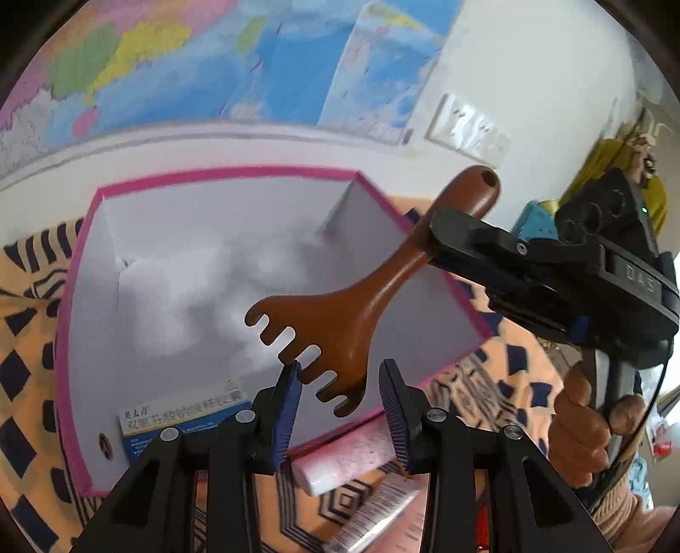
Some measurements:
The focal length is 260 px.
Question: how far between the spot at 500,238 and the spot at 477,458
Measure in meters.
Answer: 0.077

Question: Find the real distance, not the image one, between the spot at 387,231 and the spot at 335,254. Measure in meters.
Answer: 0.089

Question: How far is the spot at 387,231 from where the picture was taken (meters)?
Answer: 0.272

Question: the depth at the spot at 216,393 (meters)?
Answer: 0.168

